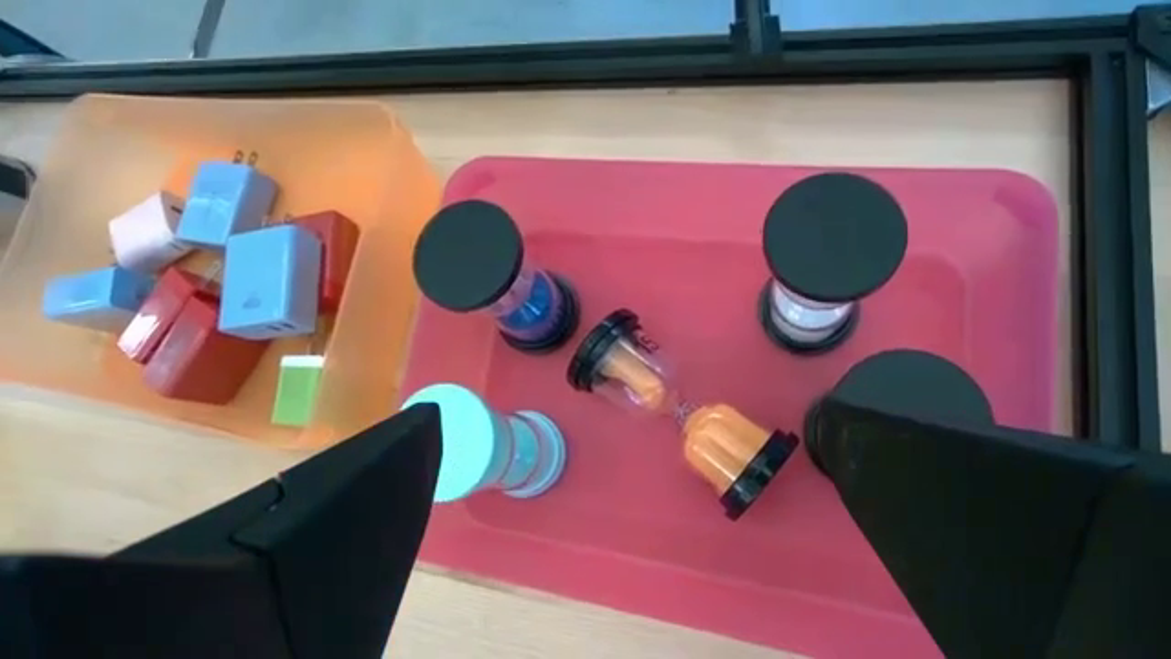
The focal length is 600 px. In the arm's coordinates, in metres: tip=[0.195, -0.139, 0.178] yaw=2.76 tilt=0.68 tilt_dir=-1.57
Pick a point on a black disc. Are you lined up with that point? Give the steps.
Black disc: at (835, 220)
Going straight down, the gripper lands at: (714, 461)
Gap right in the image ≈ 0.051 m
Gap up in the image ≈ 0.077 m
Image right, in the arm's axes = (cos(yaw), sin(yaw)) = (cos(2.76), sin(2.76)) = (-0.928, 0.372)
Image up, in the arm's axes = (-sin(yaw), cos(yaw)) = (-0.372, -0.928)
Move = gap right × image right + gap up × image up = 0.051 × (-0.928, 0.372) + 0.077 × (-0.372, -0.928) = (-0.076, -0.052) m
Target = tip + move = (0.195, -0.139) + (-0.076, -0.052) = (0.119, -0.191) m
Length of the move = √((-0.076)² + (-0.052)²) = 0.092 m
Lined up (within 0.02 m)? 0.092 ≥ 0.02, so no
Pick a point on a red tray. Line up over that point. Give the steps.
Red tray: at (644, 227)
Going straight down, the gripper lands at: (714, 461)
Gap right in the image ≈ -0.032 m
Gap up in the image ≈ 0.126 m
Image right, in the arm's axes = (cos(yaw), sin(yaw)) = (cos(2.76), sin(2.76)) = (-0.928, 0.372)
Image up, in the arm's axes = (-sin(yaw), cos(yaw)) = (-0.372, -0.928)
Move = gap right × image right + gap up × image up = -0.032 × (-0.928, 0.372) + 0.126 × (-0.372, -0.928) = (-0.017, -0.129) m
Target = tip + move = (0.195, -0.139) + (-0.017, -0.129) = (0.178, -0.268) m
Length of the move = √((-0.017)² + (-0.129)²) = 0.130 m
Already lined up (within 0.02 m)? 0.130 ≥ 0.02, so no
